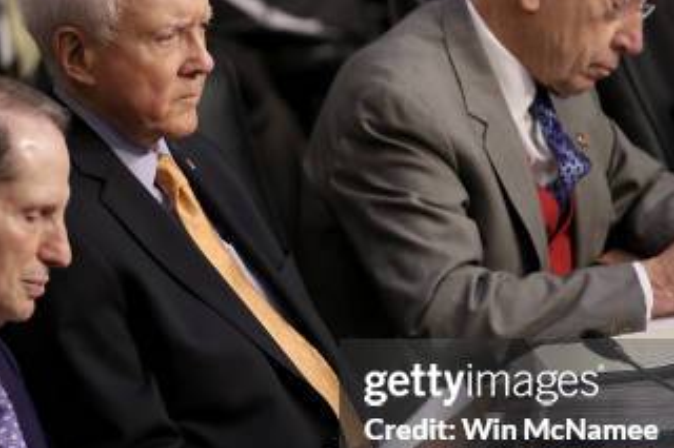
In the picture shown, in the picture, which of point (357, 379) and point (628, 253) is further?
point (628, 253)

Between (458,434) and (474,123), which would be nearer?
(458,434)

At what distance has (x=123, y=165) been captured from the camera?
21.2 ft

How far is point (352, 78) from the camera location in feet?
24.5

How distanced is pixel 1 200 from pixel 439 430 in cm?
93

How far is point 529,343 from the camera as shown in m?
6.97

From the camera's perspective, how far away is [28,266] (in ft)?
17.6

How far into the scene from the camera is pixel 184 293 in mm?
6348

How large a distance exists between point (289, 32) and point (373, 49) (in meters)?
3.78

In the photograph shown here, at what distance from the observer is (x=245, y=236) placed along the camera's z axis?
22.4 ft

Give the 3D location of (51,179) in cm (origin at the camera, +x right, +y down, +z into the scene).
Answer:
(-30, -5, 539)

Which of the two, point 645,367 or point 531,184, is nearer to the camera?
point 645,367

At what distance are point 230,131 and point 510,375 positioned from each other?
147 cm

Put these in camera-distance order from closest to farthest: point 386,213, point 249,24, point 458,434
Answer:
1. point 458,434
2. point 386,213
3. point 249,24

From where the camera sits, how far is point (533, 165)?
301 inches

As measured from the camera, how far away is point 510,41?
7572mm

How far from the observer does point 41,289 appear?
17.9ft

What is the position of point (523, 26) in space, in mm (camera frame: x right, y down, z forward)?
(276, -294, 7522)

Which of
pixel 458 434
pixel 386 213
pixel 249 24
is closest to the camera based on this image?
pixel 458 434

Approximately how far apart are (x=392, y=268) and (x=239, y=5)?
13.3ft

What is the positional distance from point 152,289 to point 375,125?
1097 mm

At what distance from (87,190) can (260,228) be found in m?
0.62

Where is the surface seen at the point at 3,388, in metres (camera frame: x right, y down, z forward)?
(-0.36, 0.18, 5.44)
